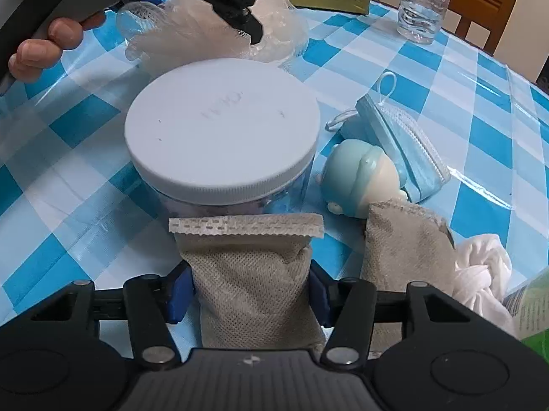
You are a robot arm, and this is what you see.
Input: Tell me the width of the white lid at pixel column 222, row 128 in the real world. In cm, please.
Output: 9.0cm.
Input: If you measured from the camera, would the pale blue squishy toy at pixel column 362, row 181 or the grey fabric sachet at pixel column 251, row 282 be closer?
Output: The grey fabric sachet.
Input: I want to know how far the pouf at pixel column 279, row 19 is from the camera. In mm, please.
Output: 210mm.
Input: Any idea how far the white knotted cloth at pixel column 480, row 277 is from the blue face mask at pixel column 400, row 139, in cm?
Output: 10.6cm.
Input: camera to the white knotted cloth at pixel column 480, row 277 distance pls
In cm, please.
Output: 13.7cm.
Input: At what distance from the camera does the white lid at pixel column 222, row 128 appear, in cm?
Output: 13.8cm.
